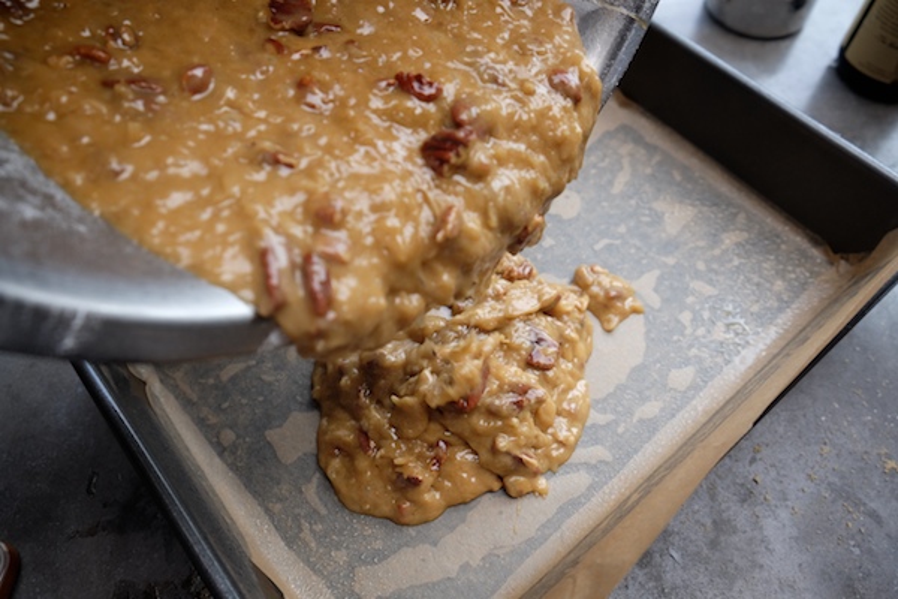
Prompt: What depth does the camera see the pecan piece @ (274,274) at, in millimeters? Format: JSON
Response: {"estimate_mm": 364}

